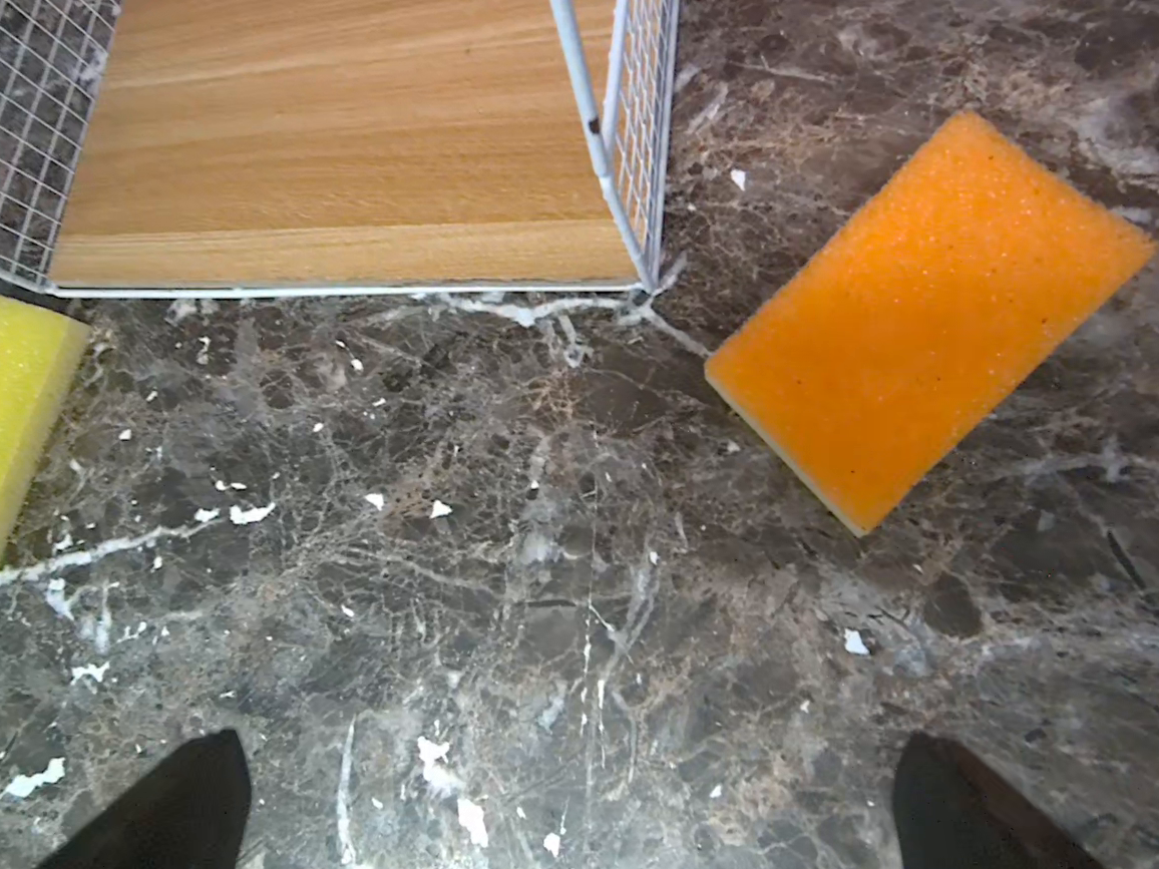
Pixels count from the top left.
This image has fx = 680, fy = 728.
In top-left-origin pixel coordinates, is the y of the marble minus the y of the orange sponge positive or negative?
A: positive
B: negative
A
Would taping a card over the right half of the image leave the orange sponge mostly uncovered?
A: yes
B: no
B
If the box drawn around the orange sponge is expanded until it covers the marble too, which vertical edge of the box stays where it was, the right or left one?
A: left
B: right
B
If this image were a map with north pointing up, which of the marble or the orange sponge would lie further north?
A: the marble
B: the orange sponge
B
